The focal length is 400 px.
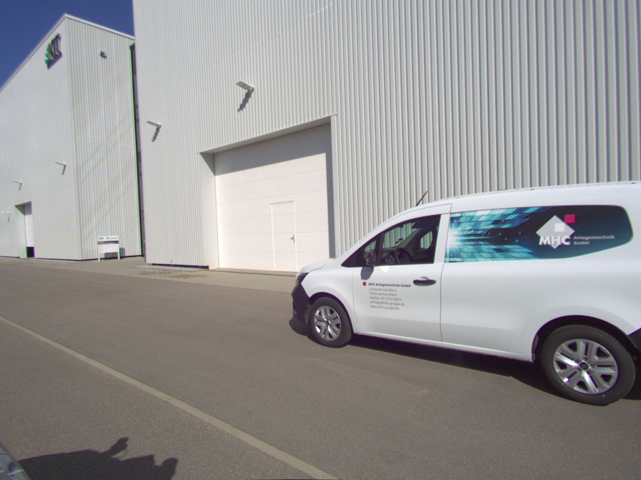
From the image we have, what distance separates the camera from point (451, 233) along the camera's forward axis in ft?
13.5

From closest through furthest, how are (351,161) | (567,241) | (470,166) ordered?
(567,241) → (470,166) → (351,161)

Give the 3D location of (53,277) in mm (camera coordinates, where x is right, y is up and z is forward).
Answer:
(-11324, -1524, 16401)

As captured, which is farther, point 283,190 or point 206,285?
point 283,190

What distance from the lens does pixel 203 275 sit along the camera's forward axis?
45.1ft

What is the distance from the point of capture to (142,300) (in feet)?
30.7

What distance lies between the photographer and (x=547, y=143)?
7.71 meters

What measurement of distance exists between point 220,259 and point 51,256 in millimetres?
18469

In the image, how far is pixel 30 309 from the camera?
8916mm

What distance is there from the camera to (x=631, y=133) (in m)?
6.95

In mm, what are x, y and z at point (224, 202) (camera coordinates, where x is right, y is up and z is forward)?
(-3692, 1410, 15109)

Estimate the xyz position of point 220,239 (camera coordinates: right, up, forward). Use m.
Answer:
(-3.94, 0.01, 15.43)

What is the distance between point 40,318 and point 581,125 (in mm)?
11040

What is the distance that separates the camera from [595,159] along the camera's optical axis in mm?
7258

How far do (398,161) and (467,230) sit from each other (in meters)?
5.94

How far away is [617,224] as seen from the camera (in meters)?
3.31

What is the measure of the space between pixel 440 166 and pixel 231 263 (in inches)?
350

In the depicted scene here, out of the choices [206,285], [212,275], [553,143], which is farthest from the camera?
[212,275]

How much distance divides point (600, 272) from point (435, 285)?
4.42 ft

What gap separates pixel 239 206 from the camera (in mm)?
14524

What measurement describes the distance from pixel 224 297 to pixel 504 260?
6716 millimetres

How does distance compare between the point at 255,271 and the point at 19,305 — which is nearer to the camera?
the point at 19,305

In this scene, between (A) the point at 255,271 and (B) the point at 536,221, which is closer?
(B) the point at 536,221
